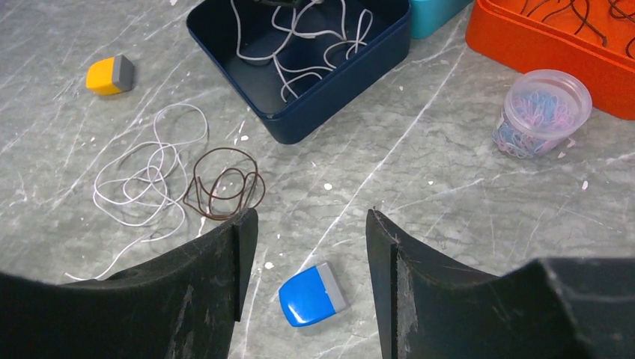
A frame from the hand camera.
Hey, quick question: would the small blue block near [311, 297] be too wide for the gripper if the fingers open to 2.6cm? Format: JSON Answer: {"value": true}
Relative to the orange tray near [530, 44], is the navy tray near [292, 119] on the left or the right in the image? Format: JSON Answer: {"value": "left"}
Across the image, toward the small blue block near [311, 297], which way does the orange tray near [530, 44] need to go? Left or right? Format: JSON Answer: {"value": "left"}
